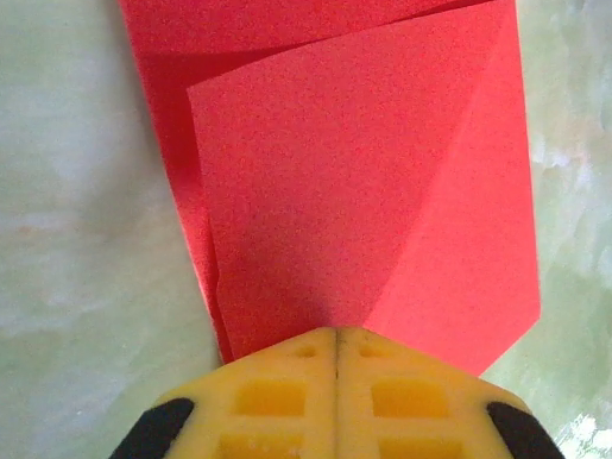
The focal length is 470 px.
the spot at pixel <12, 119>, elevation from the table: 0.000 m
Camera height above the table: 0.071 m
